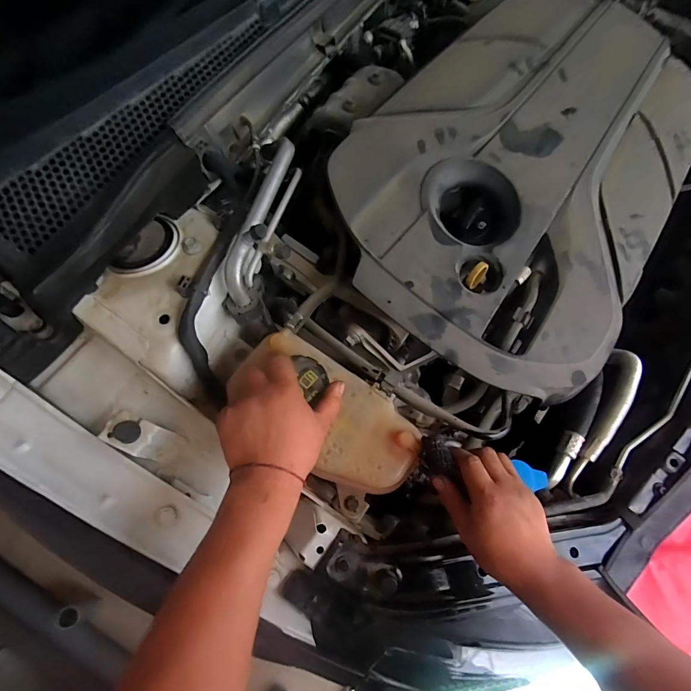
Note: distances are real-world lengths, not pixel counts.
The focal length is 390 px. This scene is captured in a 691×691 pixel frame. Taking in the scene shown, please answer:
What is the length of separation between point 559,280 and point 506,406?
0.17 metres

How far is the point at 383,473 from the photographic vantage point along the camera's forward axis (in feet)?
1.36

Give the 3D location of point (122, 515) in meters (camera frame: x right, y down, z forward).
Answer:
(-0.221, 0.172, 0.390)

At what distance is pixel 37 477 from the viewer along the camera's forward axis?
39.0cm

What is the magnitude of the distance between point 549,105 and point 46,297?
0.65 meters

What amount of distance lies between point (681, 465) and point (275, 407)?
54.4cm

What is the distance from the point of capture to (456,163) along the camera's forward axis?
0.50 meters

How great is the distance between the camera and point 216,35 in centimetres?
53.6

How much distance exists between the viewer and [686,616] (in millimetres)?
420

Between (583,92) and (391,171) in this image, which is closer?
(391,171)

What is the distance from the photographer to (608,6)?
1.975 feet

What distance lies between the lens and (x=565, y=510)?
455 millimetres

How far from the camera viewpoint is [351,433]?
42.7cm

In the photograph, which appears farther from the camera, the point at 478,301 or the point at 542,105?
the point at 542,105

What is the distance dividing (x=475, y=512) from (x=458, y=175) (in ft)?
1.33

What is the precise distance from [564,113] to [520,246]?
219 mm

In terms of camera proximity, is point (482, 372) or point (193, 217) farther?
point (193, 217)

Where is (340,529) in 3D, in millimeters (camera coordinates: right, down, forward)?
(-4, 204, 413)

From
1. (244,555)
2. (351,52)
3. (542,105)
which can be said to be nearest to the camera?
(244,555)

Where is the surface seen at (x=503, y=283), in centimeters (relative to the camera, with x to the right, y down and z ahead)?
(19.3, -7.3, 46.6)

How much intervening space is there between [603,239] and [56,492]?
68.4 cm

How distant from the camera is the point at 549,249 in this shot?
490mm

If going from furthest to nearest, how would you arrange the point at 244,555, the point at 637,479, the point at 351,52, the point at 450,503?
the point at 351,52, the point at 637,479, the point at 450,503, the point at 244,555
